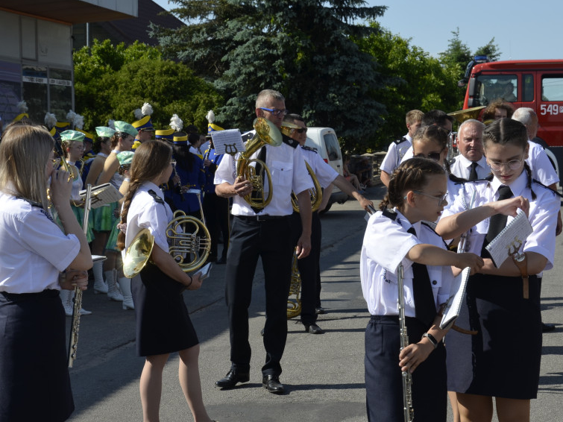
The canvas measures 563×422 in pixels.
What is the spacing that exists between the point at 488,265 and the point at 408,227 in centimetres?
52

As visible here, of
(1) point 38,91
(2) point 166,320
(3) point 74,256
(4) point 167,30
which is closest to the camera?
(3) point 74,256

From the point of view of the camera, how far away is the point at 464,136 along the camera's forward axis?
519 cm

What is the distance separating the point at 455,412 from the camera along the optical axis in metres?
4.92

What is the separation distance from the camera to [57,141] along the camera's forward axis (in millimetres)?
9754

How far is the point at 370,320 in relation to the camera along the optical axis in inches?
137

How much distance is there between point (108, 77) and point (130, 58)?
29.1 ft

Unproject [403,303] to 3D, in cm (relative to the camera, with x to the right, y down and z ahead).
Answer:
(49, 37, 327)

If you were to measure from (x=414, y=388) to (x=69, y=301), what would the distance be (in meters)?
6.27

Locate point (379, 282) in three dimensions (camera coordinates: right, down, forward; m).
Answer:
(0.41, 0.30, 3.38)

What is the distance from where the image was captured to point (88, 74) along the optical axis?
95.3 ft

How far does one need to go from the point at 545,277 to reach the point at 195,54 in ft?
92.8

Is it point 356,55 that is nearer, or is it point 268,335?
point 268,335

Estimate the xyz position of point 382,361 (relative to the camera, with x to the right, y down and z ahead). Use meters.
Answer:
(0.42, 0.62, 3.35)

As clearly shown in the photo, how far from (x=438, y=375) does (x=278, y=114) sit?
127 inches

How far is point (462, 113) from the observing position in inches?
295

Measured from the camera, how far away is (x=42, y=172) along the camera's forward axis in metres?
3.60

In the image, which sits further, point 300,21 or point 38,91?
point 300,21

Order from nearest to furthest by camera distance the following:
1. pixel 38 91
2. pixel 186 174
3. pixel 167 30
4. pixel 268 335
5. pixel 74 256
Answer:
pixel 74 256, pixel 268 335, pixel 186 174, pixel 38 91, pixel 167 30

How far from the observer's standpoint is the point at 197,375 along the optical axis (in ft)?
16.4

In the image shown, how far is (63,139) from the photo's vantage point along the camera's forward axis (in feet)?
29.4

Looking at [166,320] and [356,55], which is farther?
[356,55]

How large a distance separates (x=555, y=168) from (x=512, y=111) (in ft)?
4.69
